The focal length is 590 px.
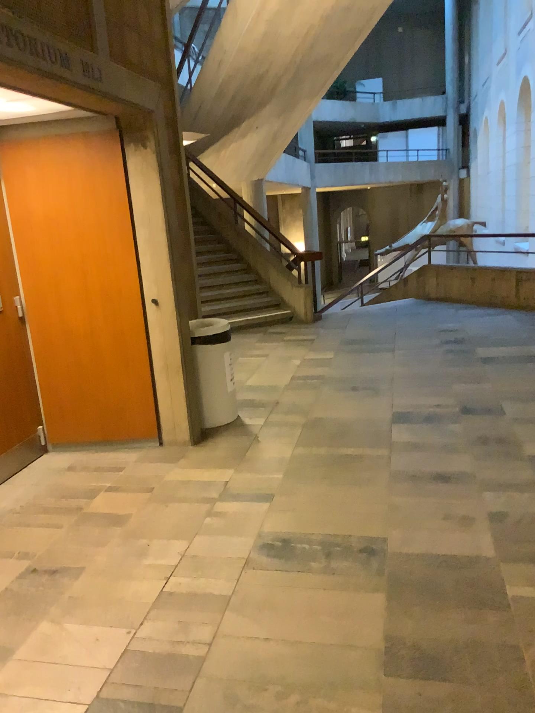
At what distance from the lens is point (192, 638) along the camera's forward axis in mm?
2133

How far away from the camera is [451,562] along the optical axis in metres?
2.44

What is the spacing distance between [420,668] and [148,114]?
119 inches

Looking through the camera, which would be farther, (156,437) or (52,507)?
(156,437)

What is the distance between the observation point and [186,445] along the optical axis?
3928 millimetres

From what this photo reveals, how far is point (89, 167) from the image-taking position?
3604mm

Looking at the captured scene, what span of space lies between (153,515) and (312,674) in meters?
1.35

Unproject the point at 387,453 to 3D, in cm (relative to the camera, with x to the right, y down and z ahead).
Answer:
(73, 63, 355)

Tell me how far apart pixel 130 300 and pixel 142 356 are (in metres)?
0.37

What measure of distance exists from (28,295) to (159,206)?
1.04 m

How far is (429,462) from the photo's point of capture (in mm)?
3381

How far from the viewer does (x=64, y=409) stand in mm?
3979

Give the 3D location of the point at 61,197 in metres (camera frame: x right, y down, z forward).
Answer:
(-1.27, -0.93, 3.65)

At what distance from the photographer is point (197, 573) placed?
2.51 metres

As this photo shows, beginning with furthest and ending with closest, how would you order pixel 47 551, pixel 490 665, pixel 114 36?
pixel 114 36
pixel 47 551
pixel 490 665

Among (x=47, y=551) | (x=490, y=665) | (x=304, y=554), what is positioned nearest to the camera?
(x=490, y=665)

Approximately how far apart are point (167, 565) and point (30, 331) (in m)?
1.98

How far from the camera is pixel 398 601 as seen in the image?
223 cm

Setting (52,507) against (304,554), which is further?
(52,507)

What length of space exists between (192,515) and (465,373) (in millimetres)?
2828

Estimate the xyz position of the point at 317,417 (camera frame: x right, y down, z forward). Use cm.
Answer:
(37, 49, 423)

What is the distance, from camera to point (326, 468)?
3.42 metres

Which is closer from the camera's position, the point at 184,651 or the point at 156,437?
the point at 184,651
